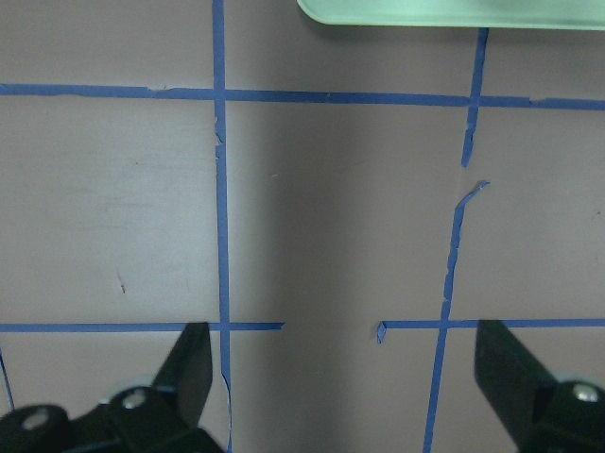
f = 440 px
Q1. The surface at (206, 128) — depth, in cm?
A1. About 40.8 cm.

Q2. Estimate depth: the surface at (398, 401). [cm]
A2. About 51.5 cm.

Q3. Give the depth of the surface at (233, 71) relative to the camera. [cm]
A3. About 39.6 cm.

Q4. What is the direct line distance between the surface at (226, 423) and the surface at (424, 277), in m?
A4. About 0.280 m.

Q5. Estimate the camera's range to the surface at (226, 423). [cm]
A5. About 50.7 cm.

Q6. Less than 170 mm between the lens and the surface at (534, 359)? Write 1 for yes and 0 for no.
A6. 1

